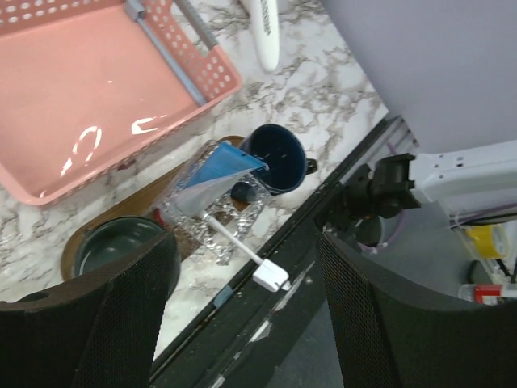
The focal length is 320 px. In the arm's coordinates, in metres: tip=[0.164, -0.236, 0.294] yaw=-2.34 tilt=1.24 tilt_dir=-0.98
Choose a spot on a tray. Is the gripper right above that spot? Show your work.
Tray: pixel (90, 93)
Going straight down, the gripper lands at: (132, 273)
Error right in the picture ~ -0.078 m
Error up in the picture ~ 0.219 m
Picture right, in the arm's axes = (cos(yaw), sin(yaw)) = (cos(-2.34), sin(-2.34)) = (-0.696, -0.718)
Picture up, in the arm's axes = (-sin(yaw), cos(yaw)) = (0.718, -0.696)
Move = error right * picture right + error up * picture up = -0.078 * (-0.696, -0.718) + 0.219 * (0.718, -0.696) = (0.212, -0.096) m
Goal = tip + move = (0.164, -0.236) + (0.212, -0.096) = (0.376, -0.332) m
Distance to move = sqrt(0.212**2 + (-0.096)**2) = 0.233 m
Lined up (within 0.02 m)? 0.233 >= 0.02, so no
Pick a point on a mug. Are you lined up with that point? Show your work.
Mug: pixel (271, 143)
Going straight down, the gripper lands at: (132, 273)
Error right in the picture ~ 0.144 m
Error up in the picture ~ 0.173 m
Picture right, in the arm's axes = (cos(yaw), sin(yaw)) = (cos(-2.34), sin(-2.34)) = (-0.696, -0.718)
Picture up, in the arm's axes = (-sin(yaw), cos(yaw)) = (0.718, -0.696)
Move = error right * picture right + error up * picture up = 0.144 * (-0.696, -0.718) + 0.173 * (0.718, -0.696) = (0.024, -0.224) m
Goal = tip + move = (0.164, -0.236) + (0.024, -0.224) = (0.188, -0.460) m
Distance to move = sqrt(0.024**2 + (-0.224)**2) = 0.225 m
Lined up (within 0.02 m)? 0.225 >= 0.02, so no
